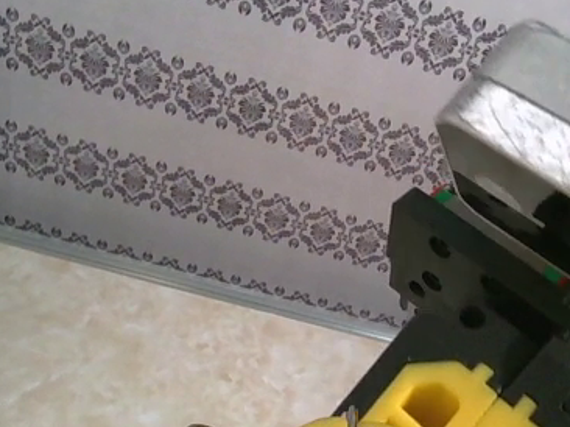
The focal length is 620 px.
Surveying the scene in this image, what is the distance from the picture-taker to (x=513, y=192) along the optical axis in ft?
0.325

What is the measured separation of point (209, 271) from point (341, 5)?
38.4cm

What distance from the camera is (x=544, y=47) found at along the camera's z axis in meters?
0.093

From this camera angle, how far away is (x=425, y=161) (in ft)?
2.329

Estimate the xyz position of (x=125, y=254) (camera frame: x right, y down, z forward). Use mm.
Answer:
(-208, 55, 832)

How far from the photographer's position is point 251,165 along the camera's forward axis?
2.442 feet

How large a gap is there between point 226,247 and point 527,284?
680 millimetres

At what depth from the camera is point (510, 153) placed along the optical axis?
9.0 cm

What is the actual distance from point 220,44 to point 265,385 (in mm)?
366

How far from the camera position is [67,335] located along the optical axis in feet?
2.078

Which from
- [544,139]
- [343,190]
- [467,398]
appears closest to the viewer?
[544,139]

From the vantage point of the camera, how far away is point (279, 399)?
2.040 feet

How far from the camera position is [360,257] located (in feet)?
2.582

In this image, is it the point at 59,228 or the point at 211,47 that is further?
the point at 59,228

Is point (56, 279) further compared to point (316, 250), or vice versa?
point (316, 250)

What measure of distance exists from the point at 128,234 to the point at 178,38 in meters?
0.269

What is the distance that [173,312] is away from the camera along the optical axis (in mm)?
696

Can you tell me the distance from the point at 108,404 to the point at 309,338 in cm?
23.4

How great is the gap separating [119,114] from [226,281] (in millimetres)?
255

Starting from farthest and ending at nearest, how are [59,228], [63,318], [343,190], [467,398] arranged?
[59,228]
[343,190]
[63,318]
[467,398]

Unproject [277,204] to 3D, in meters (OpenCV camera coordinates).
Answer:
(-0.007, -0.010, 0.765)

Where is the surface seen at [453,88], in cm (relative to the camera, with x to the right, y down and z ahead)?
(18.6, -13.8, 66.3)
